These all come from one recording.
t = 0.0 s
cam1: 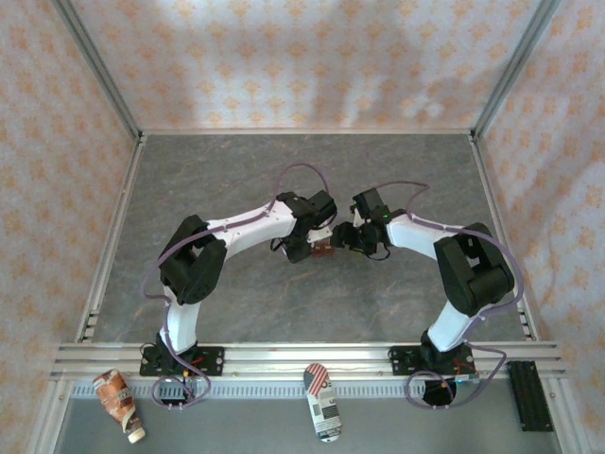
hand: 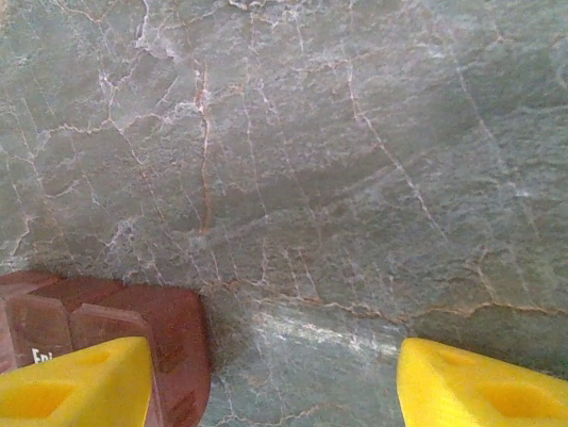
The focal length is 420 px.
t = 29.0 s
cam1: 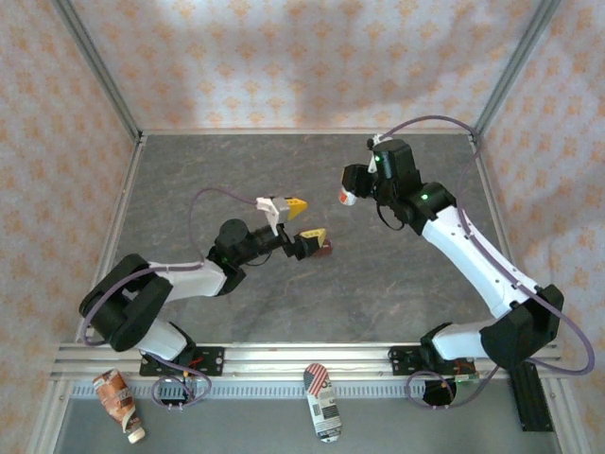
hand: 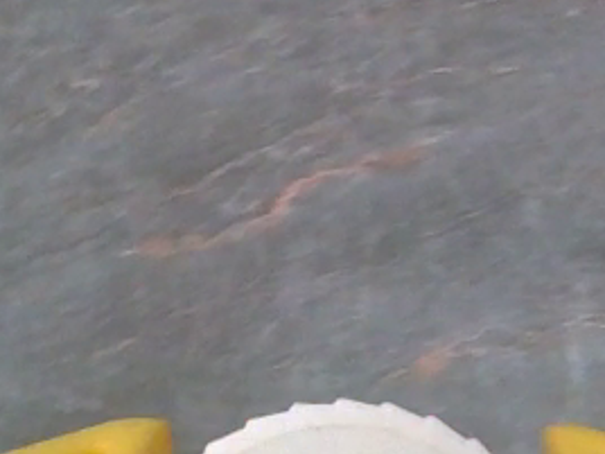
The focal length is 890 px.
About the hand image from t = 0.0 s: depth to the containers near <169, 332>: 10.2 cm.
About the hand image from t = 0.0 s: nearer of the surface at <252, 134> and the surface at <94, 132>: The surface at <252, 134>.
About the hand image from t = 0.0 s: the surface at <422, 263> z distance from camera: 8.9 cm.
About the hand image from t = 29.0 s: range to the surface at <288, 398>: 41.2 cm.
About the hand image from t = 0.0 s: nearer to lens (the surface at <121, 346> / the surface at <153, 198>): The surface at <121, 346>.
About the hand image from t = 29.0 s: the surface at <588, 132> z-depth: 38.6 cm.
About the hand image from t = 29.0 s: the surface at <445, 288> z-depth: 39.4 cm.
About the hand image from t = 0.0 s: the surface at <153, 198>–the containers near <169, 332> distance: 3.8 cm.
